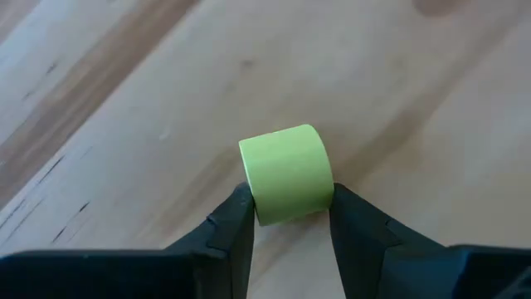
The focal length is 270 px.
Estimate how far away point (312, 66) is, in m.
0.11
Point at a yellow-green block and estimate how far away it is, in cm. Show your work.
Location: (286, 164)
Edge pixels: (278, 131), (299, 216)
Span in the image = sqrt((299 - 278)^2 + (216 - 131)^2) = 88 px
Actual span ≈ 3.3 cm
Distance from the camera = focal length * actual span / span in the image = 270 * 3.3 / 88 = 10.1 cm
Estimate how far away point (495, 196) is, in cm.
11.4
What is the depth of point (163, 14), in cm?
10.3
